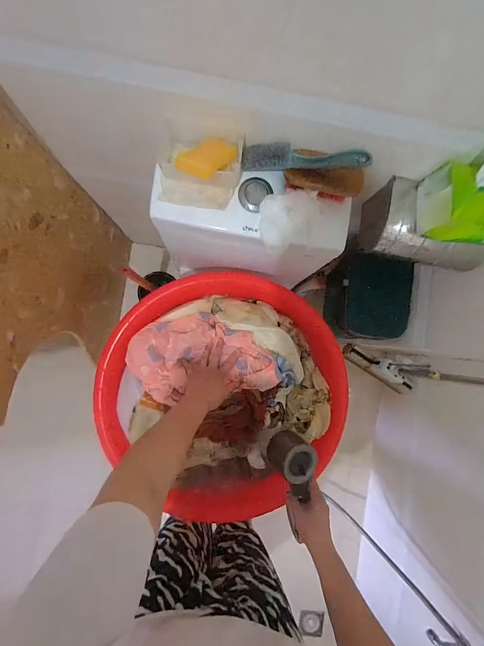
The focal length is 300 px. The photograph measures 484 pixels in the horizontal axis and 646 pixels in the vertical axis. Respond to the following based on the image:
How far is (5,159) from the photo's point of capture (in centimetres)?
49.9

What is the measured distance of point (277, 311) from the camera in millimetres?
703

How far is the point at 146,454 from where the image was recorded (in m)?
0.404

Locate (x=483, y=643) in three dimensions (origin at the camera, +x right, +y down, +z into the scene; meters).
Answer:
(0.582, 0.772, 0.725)

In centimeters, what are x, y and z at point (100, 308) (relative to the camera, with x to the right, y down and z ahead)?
(-47.2, -5.0, 100.0)

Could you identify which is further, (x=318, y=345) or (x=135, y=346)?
(x=318, y=345)

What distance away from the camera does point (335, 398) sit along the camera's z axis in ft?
2.196

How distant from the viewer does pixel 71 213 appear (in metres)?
0.742

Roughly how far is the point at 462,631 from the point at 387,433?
560 mm

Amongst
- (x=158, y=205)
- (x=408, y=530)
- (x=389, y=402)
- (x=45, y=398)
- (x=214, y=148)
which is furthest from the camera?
(x=389, y=402)

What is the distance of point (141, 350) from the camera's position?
0.606 m

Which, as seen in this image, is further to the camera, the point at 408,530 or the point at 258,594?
the point at 408,530

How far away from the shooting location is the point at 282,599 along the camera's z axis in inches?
22.76

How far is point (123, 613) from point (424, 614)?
0.990 metres

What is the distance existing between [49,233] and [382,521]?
1446mm

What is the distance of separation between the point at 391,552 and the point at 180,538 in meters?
0.822

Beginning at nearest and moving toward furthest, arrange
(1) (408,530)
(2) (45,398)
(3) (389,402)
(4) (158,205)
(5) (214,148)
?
(5) (214,148) < (4) (158,205) < (2) (45,398) < (1) (408,530) < (3) (389,402)

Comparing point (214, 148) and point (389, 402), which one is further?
point (389, 402)

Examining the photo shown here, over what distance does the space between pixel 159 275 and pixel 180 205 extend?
711 millimetres

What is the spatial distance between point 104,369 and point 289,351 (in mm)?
401

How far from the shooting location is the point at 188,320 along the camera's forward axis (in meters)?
0.656

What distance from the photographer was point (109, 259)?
1004 mm

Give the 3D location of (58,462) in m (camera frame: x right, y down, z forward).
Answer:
(-0.447, 0.340, 0.731)
